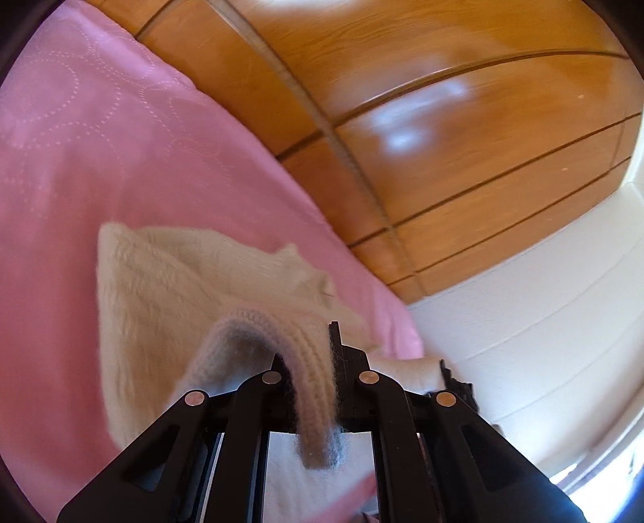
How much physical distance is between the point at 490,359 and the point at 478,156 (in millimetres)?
1053

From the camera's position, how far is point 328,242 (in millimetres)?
549

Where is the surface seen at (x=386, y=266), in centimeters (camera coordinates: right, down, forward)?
(24.7, -0.3, 93.9)

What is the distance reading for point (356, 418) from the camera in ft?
0.228

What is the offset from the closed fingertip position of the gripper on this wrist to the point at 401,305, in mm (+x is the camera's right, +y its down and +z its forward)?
(359, 140, 959)

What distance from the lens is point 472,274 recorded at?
119.0 centimetres

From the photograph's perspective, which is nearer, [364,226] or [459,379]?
[364,226]

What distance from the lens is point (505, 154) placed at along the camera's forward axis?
51.5 cm

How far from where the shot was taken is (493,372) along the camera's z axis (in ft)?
3.283

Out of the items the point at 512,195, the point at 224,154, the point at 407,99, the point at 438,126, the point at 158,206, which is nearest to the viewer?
the point at 158,206

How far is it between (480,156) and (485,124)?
11.0cm

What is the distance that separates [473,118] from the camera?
0.417m

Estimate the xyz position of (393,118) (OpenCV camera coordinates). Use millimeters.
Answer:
(142, -302, 421)

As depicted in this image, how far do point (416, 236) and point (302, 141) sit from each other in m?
0.523

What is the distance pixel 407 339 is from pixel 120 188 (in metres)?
1.014

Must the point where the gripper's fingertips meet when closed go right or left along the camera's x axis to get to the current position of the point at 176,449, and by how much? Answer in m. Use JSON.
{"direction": "left", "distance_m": 0.040}

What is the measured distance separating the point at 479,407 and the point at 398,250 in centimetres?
99.7

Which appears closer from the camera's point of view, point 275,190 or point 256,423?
point 256,423

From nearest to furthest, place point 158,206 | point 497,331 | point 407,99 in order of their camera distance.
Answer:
point 158,206 → point 407,99 → point 497,331

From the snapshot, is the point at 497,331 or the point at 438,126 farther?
the point at 497,331

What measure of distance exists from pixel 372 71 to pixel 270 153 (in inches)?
10.06

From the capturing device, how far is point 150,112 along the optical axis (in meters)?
0.179

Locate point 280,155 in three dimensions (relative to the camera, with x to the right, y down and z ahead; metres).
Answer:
(-0.086, -0.229, 0.465)

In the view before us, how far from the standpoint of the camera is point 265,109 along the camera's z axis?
373 millimetres

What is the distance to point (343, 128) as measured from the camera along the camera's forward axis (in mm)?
435

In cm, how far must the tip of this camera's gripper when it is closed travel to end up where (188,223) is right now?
16.3

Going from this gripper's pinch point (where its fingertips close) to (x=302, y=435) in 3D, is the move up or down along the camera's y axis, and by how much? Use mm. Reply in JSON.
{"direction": "down", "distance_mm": 20}
